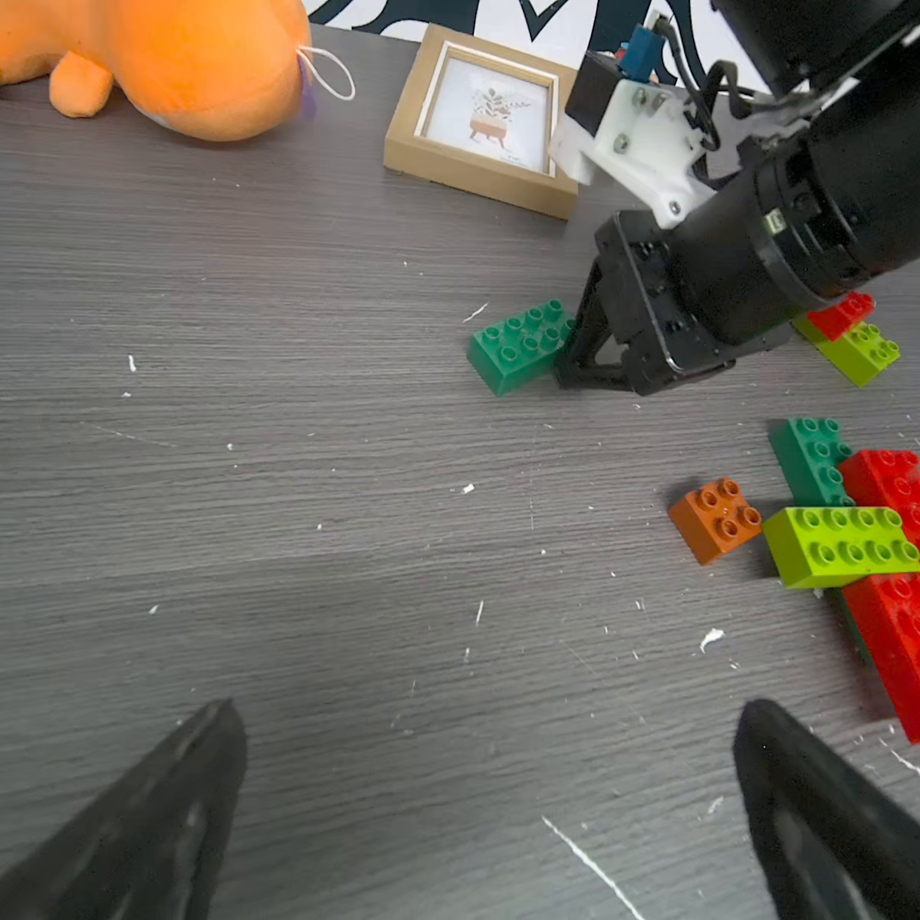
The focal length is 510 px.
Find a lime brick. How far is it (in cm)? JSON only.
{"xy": [842, 547], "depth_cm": 24.1}
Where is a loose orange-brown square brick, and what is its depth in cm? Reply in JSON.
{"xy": [715, 520], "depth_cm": 25.8}
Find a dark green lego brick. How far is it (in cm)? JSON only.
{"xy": [519, 346], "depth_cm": 29.1}
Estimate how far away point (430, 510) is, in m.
0.247
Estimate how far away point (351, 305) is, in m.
0.305
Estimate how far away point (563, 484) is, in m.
0.271
